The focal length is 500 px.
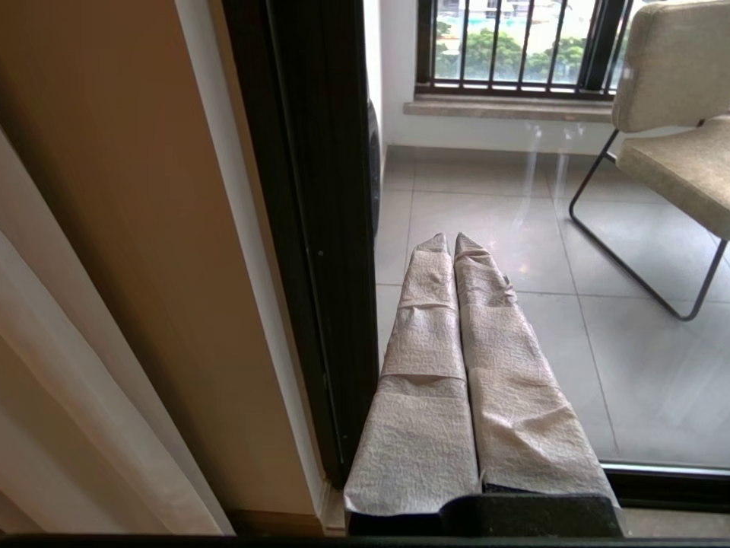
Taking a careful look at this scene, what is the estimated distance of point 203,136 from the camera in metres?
0.46

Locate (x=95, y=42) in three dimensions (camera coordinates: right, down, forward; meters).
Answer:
(-0.213, -0.184, 0.419)

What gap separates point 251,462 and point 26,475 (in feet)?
1.16

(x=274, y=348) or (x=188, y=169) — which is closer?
(x=188, y=169)

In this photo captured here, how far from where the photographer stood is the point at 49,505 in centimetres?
60.1

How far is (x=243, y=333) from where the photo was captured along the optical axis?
634mm

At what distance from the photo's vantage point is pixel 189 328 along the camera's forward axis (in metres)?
0.64

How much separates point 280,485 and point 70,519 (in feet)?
1.18

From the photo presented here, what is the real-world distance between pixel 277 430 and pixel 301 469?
13.1cm

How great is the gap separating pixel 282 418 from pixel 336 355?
6.05 inches

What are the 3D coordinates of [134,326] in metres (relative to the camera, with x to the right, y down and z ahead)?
(-0.283, 0.066, 0.641)

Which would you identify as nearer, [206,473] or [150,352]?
[150,352]

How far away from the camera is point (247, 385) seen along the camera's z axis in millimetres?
705

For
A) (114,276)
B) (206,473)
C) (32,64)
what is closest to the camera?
(32,64)

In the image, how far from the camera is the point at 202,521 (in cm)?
76.7

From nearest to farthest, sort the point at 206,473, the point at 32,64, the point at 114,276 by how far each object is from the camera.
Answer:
the point at 32,64
the point at 114,276
the point at 206,473

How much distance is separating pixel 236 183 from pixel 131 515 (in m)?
0.52

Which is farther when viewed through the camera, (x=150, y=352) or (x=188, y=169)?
(x=150, y=352)

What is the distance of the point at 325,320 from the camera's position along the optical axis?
81.0 centimetres

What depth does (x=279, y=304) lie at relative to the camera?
0.69 m

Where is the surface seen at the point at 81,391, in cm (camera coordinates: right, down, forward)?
(-28.5, 12.0, 52.7)

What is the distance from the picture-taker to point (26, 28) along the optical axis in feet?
1.38

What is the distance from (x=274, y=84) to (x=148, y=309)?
30.6 centimetres
